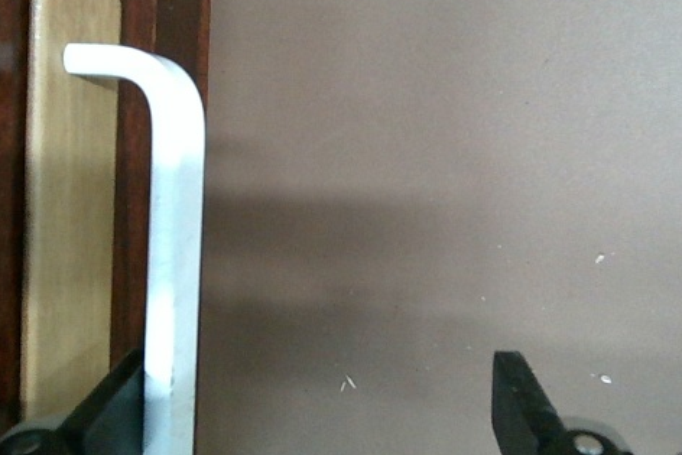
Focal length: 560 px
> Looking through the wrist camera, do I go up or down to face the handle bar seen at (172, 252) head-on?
Up
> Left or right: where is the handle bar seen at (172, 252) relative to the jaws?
Left
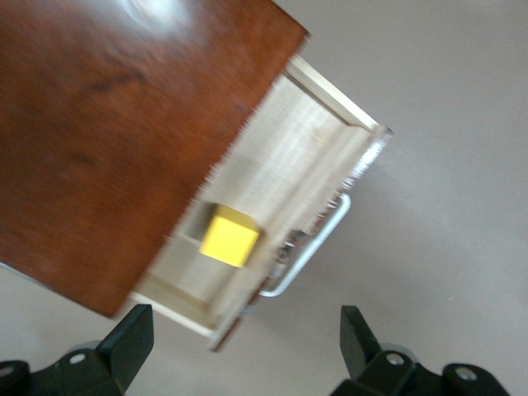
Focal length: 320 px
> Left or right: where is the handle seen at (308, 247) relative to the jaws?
Right
